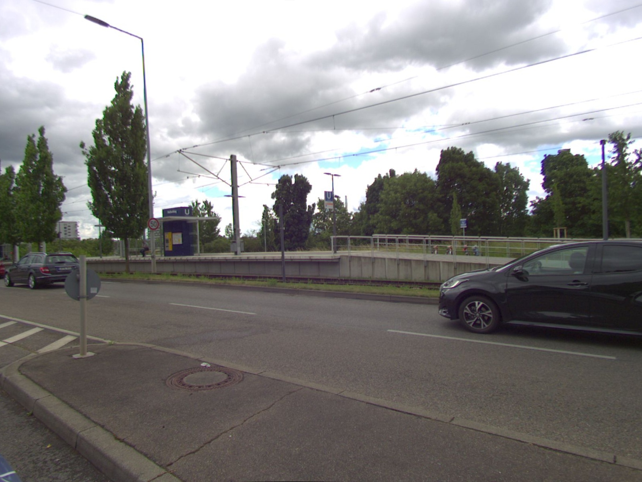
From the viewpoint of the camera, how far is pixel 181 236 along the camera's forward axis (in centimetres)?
2875

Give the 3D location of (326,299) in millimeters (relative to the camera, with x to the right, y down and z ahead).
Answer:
(147, 1537, 10831)

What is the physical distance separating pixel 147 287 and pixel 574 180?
36.5 meters

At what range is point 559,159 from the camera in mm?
39684

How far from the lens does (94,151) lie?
66.0ft

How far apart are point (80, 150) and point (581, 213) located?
38512 mm

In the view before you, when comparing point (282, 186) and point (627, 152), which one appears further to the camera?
point (282, 186)

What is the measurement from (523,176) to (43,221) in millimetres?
44925

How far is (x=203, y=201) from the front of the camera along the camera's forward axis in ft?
157

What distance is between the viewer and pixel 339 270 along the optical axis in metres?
19.4

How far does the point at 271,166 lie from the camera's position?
1131 inches

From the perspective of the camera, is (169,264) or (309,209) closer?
(169,264)

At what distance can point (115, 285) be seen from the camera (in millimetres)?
16595

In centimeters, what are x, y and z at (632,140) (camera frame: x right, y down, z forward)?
(1957, -616, 2674)

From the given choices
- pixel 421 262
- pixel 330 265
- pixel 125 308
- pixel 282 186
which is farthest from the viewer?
pixel 282 186

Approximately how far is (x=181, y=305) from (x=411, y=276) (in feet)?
34.1

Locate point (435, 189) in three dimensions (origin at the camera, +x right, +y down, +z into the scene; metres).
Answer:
(11.25, -4.97, 40.58)

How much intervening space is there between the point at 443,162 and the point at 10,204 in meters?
38.5

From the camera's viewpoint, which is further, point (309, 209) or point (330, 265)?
point (309, 209)

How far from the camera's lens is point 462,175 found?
3881cm

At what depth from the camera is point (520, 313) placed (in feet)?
21.3

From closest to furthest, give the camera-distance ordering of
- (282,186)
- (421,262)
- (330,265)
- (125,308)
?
1. (125,308)
2. (421,262)
3. (330,265)
4. (282,186)

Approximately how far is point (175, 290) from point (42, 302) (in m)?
4.00
